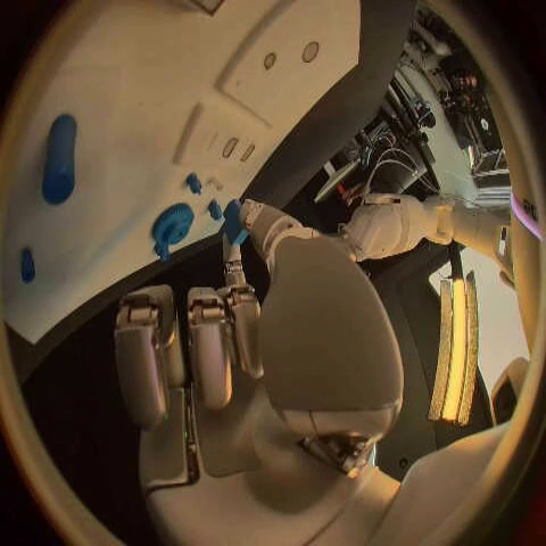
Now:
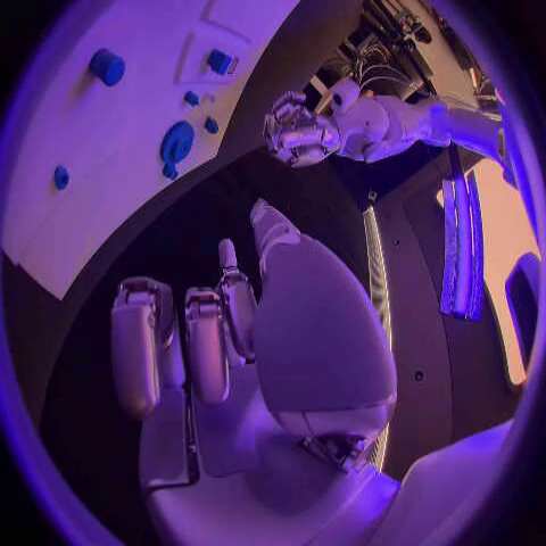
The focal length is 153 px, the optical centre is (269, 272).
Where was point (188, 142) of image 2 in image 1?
[185, 227]
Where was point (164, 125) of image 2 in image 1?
[158, 206]
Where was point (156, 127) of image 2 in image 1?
[148, 208]
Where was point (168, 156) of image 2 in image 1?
[161, 236]
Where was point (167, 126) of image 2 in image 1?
[162, 208]
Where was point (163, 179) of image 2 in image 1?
[154, 254]
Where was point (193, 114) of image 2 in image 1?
[195, 199]
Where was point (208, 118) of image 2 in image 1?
[212, 205]
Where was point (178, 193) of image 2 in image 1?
[170, 263]
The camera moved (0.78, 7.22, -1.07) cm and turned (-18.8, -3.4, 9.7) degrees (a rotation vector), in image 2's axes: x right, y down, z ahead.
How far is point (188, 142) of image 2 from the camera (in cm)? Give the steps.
In image 1: (185, 227)
Lens distortion: too large to triangulate
Estimated depth ≈ 18.4 cm
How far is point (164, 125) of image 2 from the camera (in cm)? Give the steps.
In image 1: (158, 206)
Lens distortion: too large to triangulate
Estimated depth ≈ 13.5 cm
